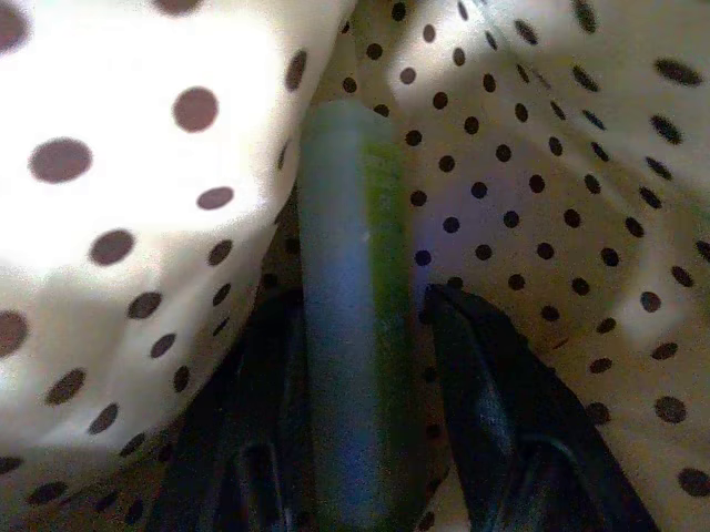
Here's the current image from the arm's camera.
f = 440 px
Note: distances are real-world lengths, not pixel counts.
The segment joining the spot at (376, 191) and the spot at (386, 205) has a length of 0.4 cm.
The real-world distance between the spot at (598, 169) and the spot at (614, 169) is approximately 0.4 cm.
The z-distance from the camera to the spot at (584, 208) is 9.5 cm.
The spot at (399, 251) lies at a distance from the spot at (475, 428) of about 3.7 cm.
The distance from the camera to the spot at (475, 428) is 7.3 cm.
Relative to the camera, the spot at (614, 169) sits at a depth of 8.7 cm.
